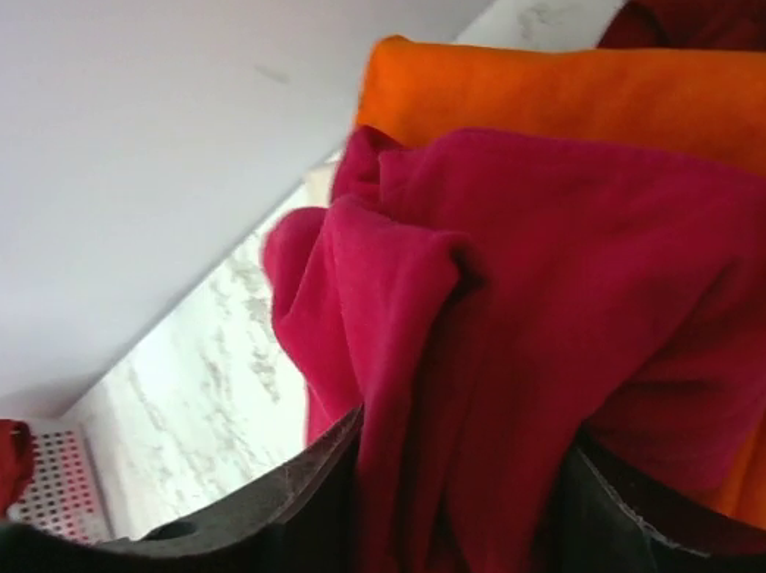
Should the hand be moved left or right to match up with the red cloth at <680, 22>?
right
